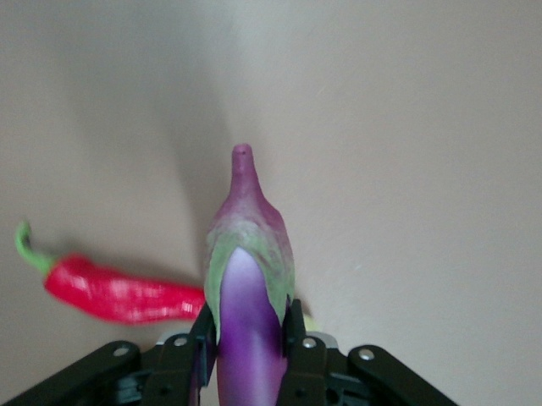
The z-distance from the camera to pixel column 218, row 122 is 27.4 centimetres.
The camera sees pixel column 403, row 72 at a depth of 27.6 centimetres.
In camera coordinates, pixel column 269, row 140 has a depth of 27.8 centimetres.
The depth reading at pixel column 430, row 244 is 29.6 centimetres.
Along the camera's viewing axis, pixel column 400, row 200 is 29.0 centimetres out.
